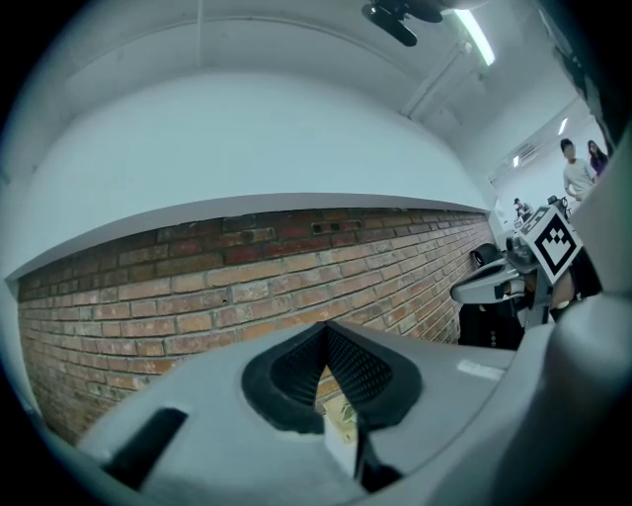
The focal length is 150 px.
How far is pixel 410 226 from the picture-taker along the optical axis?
0.74 m

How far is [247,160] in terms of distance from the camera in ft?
1.23

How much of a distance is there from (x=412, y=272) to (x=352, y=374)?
701 mm

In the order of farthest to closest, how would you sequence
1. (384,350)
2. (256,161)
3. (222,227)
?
(222,227) > (256,161) > (384,350)

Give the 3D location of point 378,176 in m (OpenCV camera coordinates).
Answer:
(0.240, -0.303, 0.557)

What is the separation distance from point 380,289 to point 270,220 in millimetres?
485

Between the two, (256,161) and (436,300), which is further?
(436,300)

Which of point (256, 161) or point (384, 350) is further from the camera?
point (256, 161)

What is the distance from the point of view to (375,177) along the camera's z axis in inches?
21.51

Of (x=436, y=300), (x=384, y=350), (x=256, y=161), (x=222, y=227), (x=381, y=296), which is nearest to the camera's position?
(x=384, y=350)

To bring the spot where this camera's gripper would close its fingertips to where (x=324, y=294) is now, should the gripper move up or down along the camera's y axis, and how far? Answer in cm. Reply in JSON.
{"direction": "down", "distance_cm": 9.1}

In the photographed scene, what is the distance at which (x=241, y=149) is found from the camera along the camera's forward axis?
14.90 inches

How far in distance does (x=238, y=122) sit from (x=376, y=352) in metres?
0.72

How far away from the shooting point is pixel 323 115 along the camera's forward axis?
0.60 m

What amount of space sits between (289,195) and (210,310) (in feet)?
1.31

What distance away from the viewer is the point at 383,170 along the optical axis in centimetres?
58.8

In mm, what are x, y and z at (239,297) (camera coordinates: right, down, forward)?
(-234, 139, 387)

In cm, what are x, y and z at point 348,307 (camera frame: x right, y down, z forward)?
(9.3, 19.8, 48.2)

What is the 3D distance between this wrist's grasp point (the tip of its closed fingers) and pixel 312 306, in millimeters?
362

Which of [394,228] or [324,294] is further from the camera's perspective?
[394,228]

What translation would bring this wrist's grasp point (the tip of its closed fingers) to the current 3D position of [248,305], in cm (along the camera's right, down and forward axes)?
(-21.6, 10.8, 27.9)

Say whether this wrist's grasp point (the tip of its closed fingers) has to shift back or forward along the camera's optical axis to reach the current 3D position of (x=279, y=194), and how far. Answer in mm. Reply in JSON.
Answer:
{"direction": "forward", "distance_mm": 273}

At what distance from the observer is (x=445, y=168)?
3.512ft

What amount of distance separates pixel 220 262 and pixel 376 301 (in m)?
0.55

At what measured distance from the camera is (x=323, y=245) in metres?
0.53

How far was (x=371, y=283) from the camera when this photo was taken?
545 millimetres

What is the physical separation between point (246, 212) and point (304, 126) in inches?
17.26
